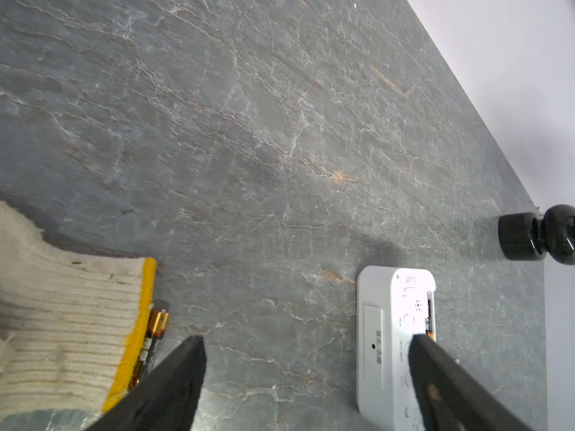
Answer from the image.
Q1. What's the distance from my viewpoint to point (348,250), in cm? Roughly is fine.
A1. 26cm

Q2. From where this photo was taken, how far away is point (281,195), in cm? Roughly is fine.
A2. 22cm

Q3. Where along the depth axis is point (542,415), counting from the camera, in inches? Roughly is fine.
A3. 18in

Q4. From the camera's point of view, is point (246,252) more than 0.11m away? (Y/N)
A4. Y

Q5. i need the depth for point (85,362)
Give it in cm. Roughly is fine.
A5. 14cm

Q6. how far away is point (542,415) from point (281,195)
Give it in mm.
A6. 707mm

